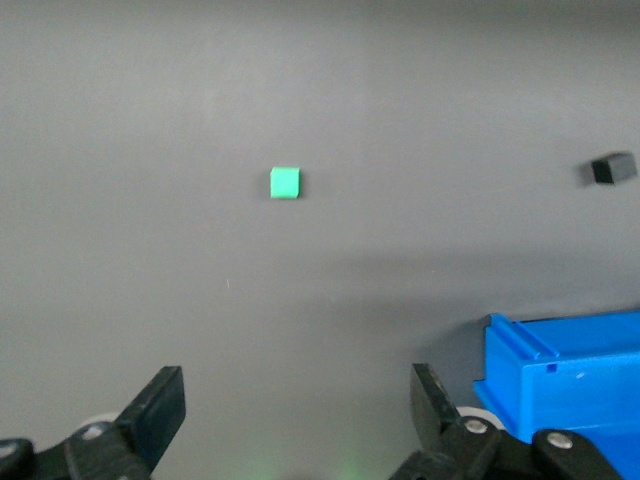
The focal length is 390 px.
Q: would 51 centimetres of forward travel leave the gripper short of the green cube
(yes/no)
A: No
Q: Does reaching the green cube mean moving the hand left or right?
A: left
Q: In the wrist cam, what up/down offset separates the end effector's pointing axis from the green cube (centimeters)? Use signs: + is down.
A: -12.0
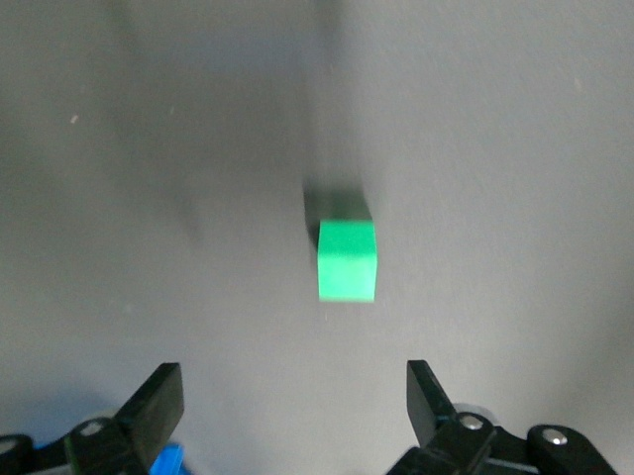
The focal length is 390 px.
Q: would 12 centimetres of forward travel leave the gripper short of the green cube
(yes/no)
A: No
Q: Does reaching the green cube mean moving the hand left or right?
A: right
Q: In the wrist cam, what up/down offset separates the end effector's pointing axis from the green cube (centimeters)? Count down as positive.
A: -5.3
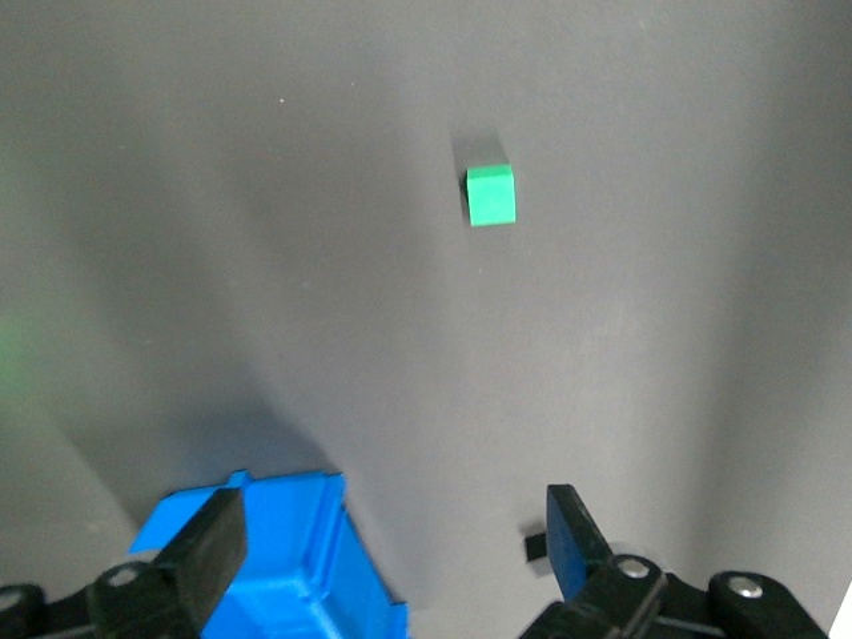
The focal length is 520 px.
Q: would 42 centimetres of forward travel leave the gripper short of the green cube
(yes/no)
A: No
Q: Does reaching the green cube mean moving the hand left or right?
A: right
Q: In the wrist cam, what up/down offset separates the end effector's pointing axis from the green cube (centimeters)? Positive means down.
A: -14.7
